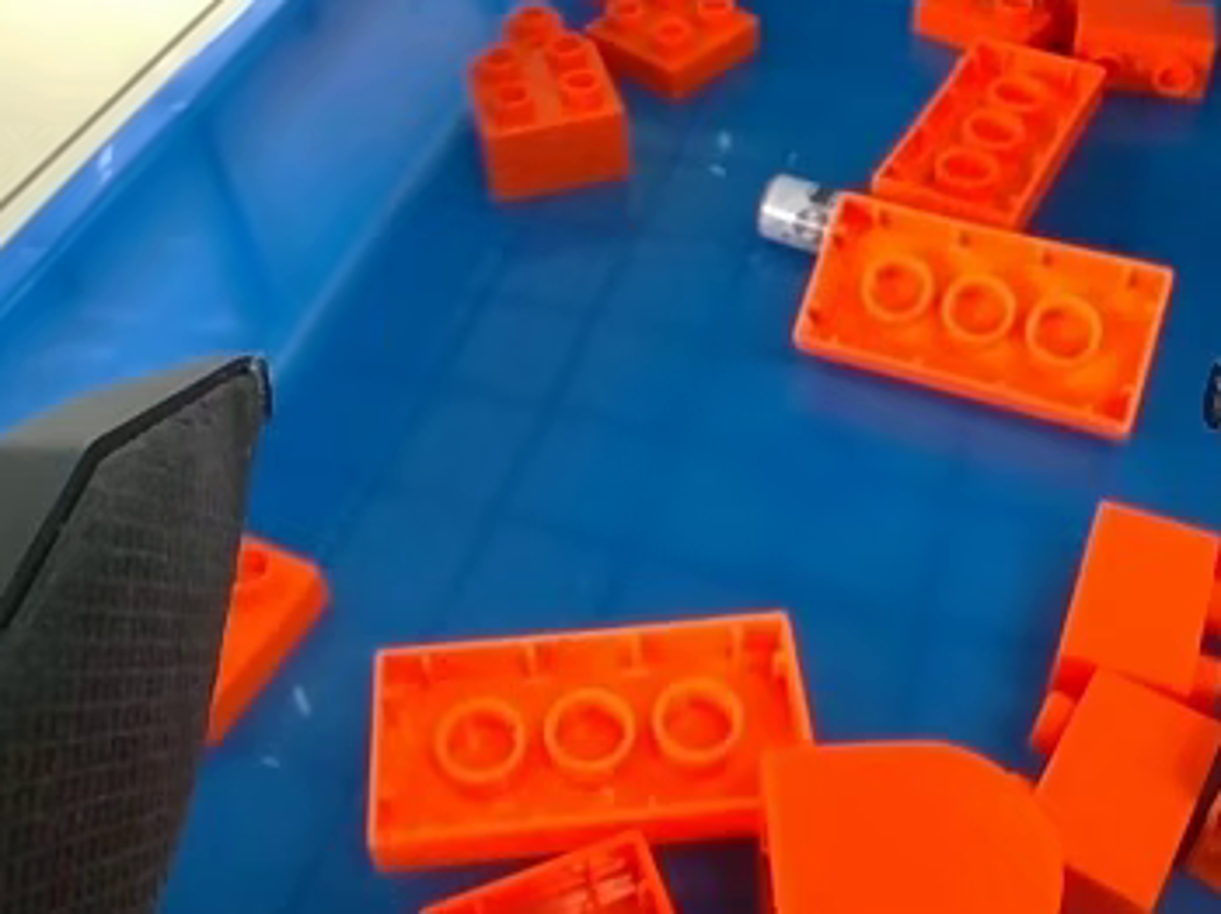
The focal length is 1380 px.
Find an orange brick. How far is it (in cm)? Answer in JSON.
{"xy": [982, 312], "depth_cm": 24.0}
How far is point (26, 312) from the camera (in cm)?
19.5
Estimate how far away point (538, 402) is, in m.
0.248
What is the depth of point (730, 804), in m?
0.177
